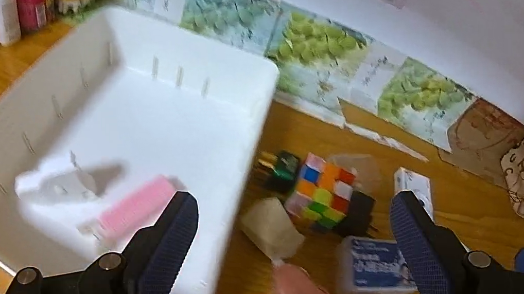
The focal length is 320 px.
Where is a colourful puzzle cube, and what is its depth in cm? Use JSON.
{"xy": [317, 204], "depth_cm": 29.1}
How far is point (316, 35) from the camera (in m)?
0.47
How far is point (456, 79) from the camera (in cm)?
47.0
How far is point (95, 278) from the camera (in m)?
0.06
